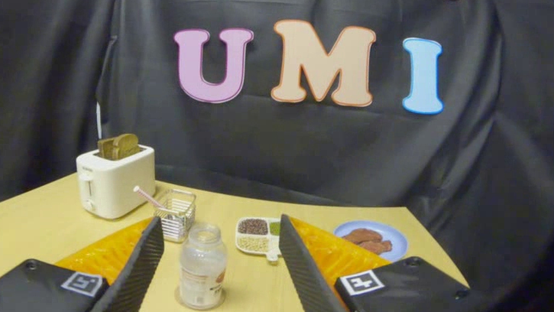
the spot at pixel (173,240) camera depth: 18 inches.
measured depth of the spot at pixel (108,44): 31 inches.
depth to the spot at pixel (423,170): 29 inches.
